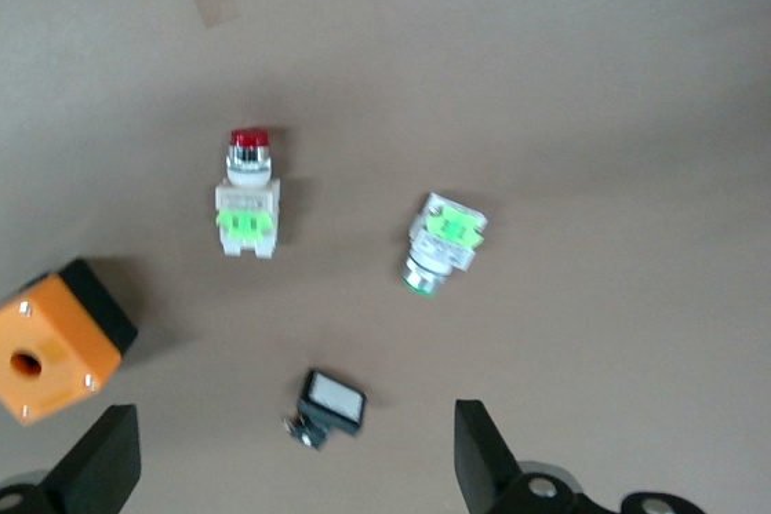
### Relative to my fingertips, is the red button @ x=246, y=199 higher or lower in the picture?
The red button @ x=246, y=199 is higher in the picture.

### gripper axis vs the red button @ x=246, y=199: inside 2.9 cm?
No.

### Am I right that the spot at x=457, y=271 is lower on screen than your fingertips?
No.

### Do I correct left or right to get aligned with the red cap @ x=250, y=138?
Left, no doubt.

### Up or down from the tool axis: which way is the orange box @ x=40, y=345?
In the end effector's frame, pointing straight at the orange box @ x=40, y=345 requires the gripper to move down.

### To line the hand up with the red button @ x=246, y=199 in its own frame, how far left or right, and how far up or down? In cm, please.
Go 4.5 cm to the left and 5.5 cm up.

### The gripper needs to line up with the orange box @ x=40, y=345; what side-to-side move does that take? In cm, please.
My estimate is 18.0 cm to the left.

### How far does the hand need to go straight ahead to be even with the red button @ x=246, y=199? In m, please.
0.177 m ahead.

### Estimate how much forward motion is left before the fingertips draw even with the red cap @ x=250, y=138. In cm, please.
Something like 17.3 cm.

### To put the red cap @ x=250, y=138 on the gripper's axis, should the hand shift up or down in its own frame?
In the tool frame, pointing straight at the red cap @ x=250, y=138 requires the gripper to move up.

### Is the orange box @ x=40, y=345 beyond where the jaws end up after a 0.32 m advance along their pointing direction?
No.

